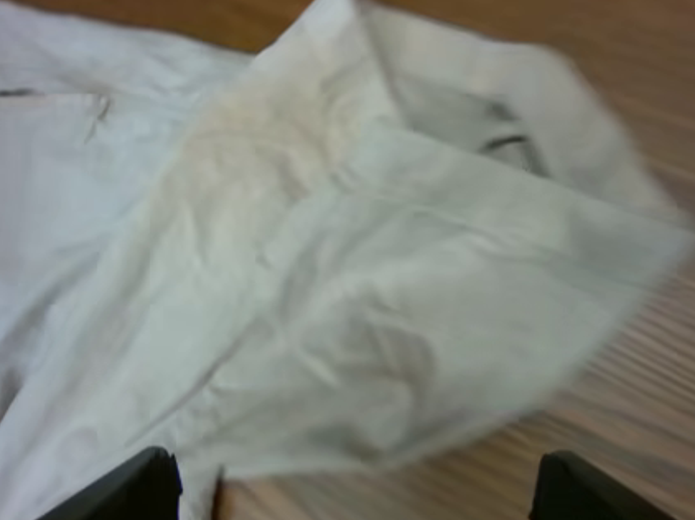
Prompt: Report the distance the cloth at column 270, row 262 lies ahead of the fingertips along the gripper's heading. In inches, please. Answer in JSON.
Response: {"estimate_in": 7.3}

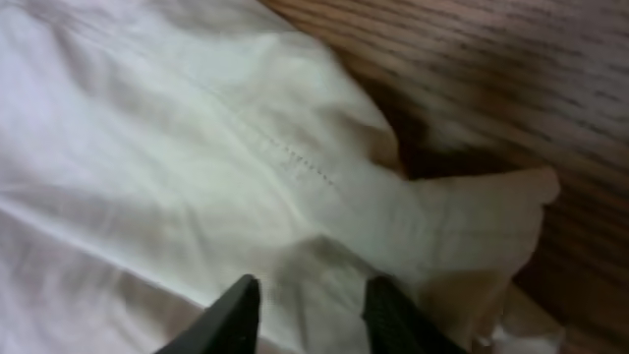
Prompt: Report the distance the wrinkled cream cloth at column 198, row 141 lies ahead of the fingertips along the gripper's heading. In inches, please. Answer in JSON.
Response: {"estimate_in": 2.1}

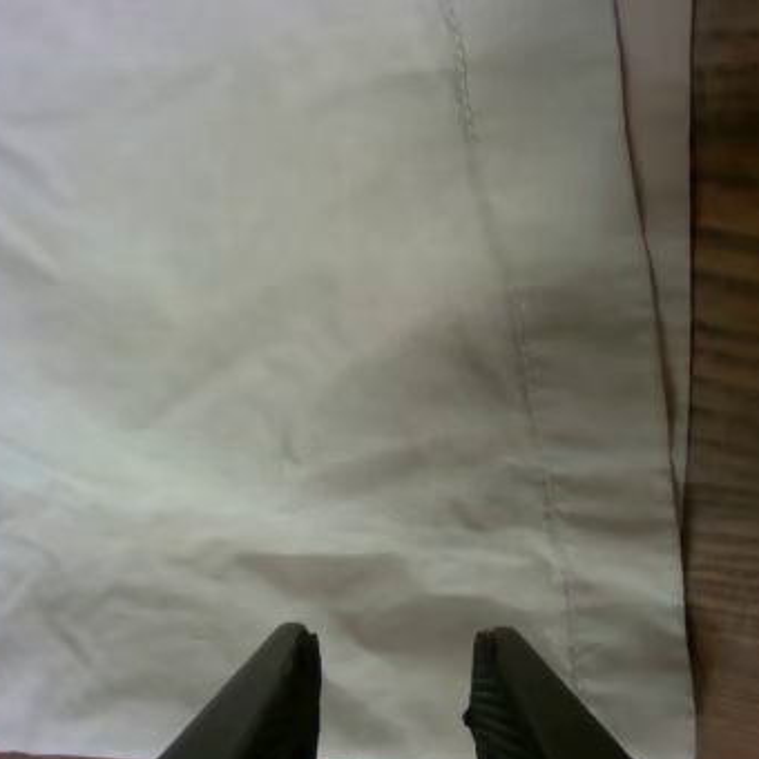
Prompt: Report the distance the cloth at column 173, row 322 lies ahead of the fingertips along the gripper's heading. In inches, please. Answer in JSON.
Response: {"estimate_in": 3.8}

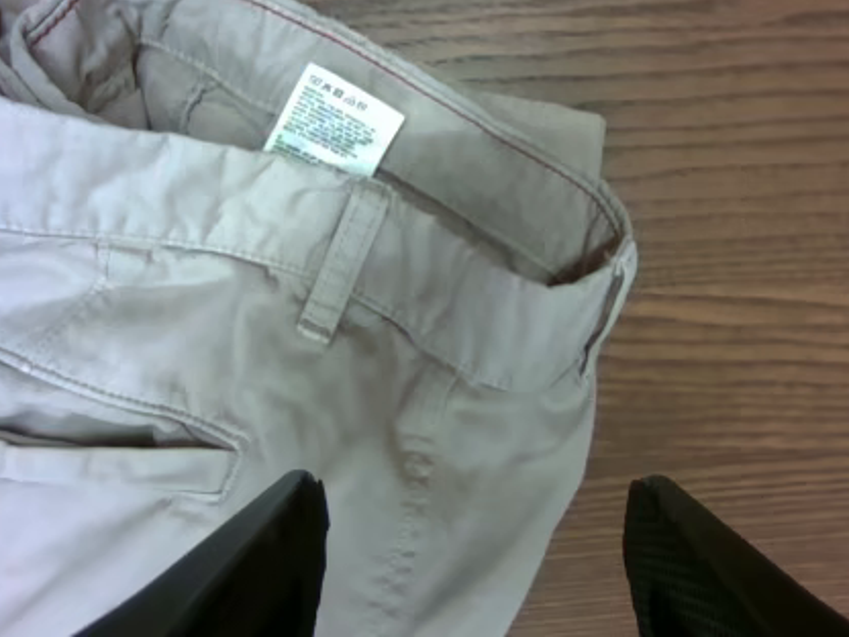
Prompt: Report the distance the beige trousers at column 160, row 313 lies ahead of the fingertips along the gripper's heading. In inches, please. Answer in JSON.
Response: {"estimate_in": 4.6}

